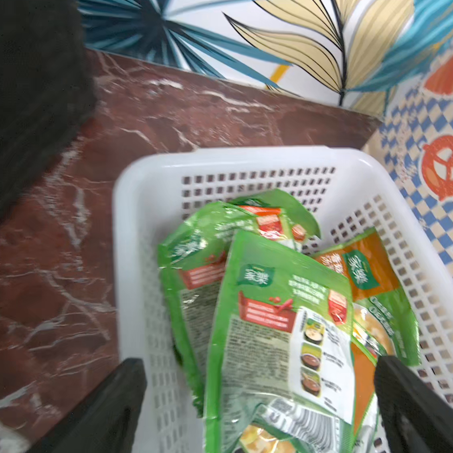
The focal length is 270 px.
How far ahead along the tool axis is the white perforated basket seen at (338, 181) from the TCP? 21.1 centimetres.
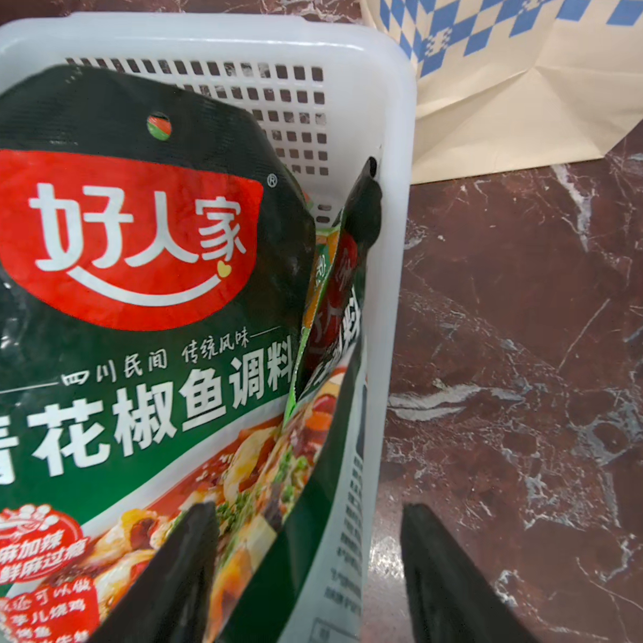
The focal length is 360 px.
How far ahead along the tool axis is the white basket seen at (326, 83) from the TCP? 17.7 centimetres.
